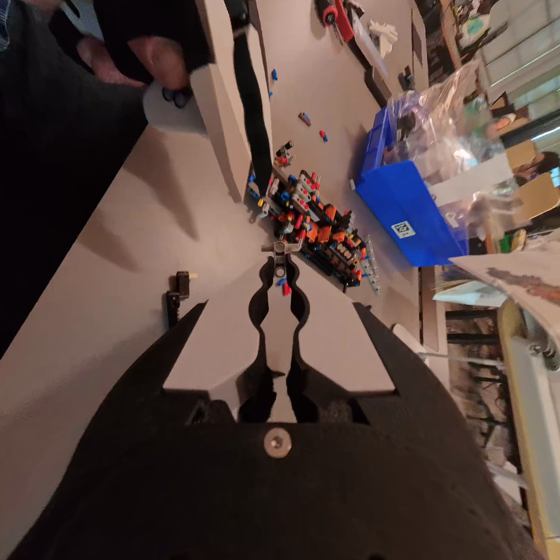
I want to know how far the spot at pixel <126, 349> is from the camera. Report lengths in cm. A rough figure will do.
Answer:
17
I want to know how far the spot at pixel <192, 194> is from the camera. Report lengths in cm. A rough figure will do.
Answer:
22
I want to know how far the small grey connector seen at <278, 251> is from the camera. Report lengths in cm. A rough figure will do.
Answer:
15
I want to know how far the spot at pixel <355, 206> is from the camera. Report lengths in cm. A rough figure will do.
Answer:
42
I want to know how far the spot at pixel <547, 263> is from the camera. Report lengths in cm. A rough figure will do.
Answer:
36
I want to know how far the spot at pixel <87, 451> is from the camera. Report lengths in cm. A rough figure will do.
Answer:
5
